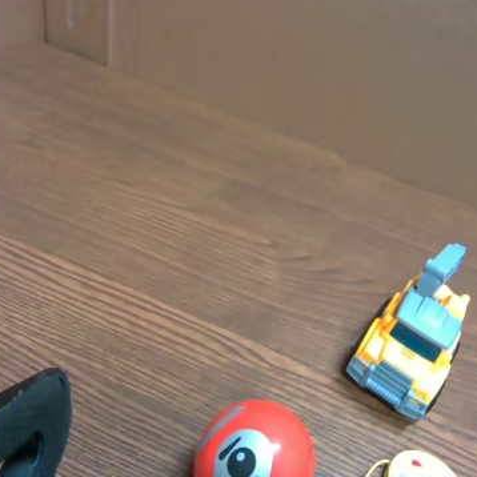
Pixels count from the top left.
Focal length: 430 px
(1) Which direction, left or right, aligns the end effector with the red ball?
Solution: I'm going with left.
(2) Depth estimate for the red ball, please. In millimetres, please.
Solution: About 192 millimeters from the camera.
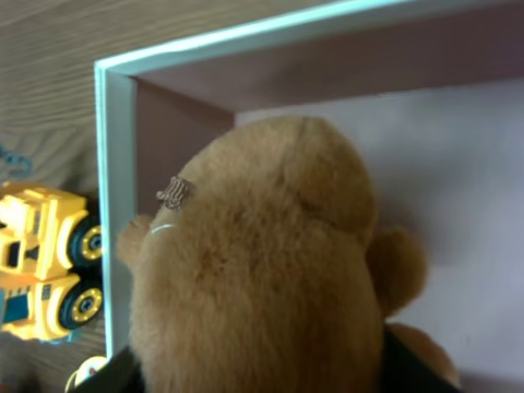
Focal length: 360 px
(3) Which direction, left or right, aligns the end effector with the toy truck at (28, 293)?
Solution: I'm going with left.
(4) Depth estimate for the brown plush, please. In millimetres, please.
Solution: About 66 millimeters from the camera.
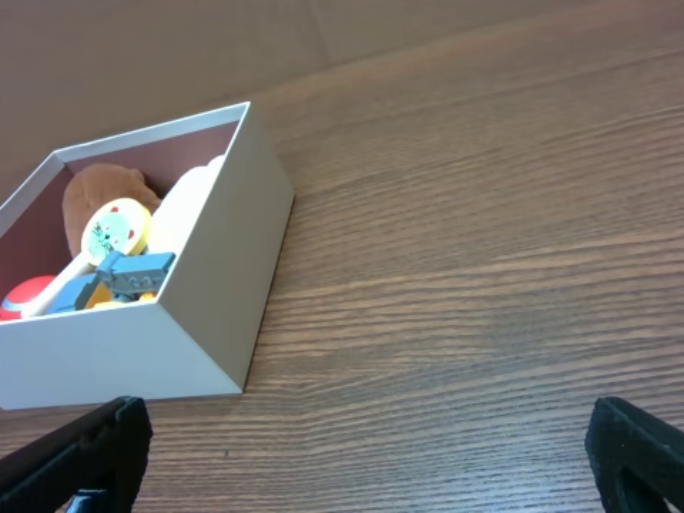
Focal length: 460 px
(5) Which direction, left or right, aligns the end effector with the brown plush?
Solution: I'm going with left.
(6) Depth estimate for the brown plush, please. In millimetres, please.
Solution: About 349 millimeters from the camera.
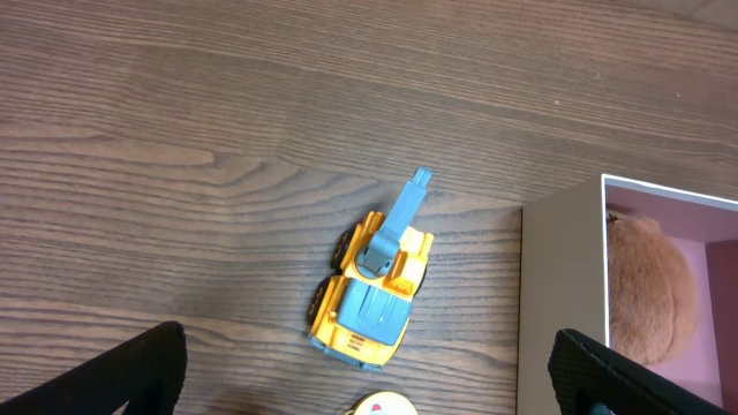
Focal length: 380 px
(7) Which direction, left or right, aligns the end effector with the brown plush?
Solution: I'm going with right.
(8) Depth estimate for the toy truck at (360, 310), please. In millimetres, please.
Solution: About 215 millimeters from the camera.
